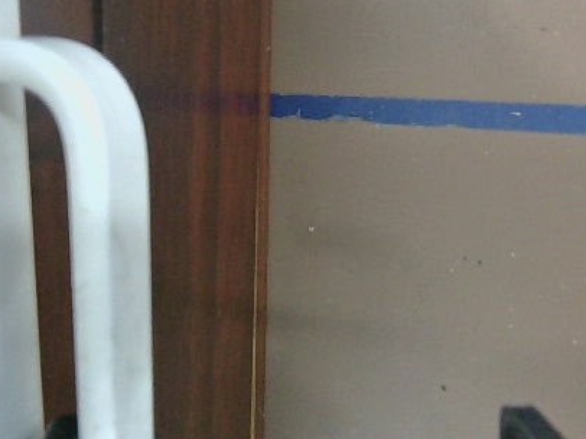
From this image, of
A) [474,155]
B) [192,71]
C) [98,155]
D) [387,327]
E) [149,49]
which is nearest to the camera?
[98,155]

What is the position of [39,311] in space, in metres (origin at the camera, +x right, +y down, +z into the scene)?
(-0.053, 0.019, 0.137)

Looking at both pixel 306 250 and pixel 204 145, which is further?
pixel 306 250

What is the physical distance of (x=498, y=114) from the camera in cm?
23.1

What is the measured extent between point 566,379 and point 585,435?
21 millimetres

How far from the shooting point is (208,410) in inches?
9.20

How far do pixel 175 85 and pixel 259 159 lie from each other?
0.230 ft

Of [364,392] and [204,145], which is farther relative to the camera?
[364,392]

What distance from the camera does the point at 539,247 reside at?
238 mm

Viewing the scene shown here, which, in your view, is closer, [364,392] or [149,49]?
[149,49]

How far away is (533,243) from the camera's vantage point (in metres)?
0.238

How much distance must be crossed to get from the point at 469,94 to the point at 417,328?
8.9 cm

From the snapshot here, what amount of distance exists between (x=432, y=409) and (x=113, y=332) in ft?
0.613

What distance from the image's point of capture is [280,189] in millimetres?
264

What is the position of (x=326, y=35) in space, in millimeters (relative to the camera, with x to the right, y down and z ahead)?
(13, -68, 244)

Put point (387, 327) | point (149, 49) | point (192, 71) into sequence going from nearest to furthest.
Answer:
point (149, 49)
point (192, 71)
point (387, 327)

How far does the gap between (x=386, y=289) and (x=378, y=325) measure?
0.050 feet

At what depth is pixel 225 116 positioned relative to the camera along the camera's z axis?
218 millimetres

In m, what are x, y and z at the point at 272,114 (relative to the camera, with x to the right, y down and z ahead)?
(-0.008, -0.041, 0.257)

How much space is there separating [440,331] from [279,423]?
0.269 feet

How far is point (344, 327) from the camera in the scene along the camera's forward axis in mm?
269

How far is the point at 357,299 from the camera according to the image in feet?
0.866

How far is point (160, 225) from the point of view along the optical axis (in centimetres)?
18.7
